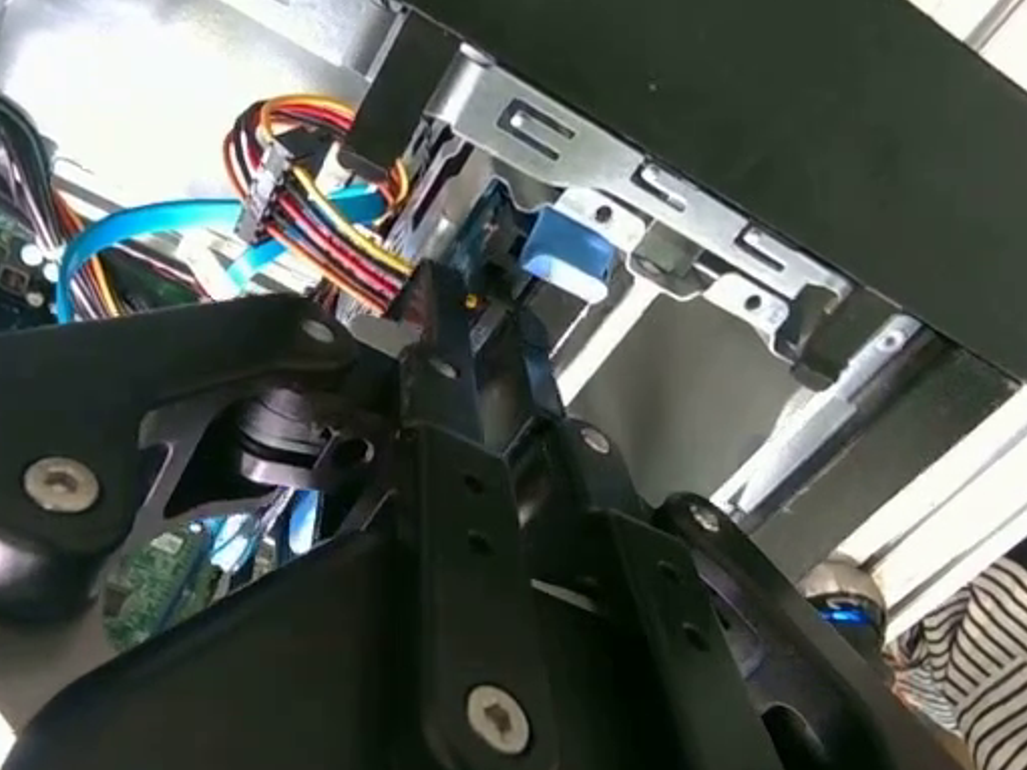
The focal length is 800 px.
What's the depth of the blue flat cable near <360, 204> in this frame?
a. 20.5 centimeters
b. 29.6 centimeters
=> a
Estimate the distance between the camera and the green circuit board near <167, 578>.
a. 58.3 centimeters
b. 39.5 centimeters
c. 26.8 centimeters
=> b
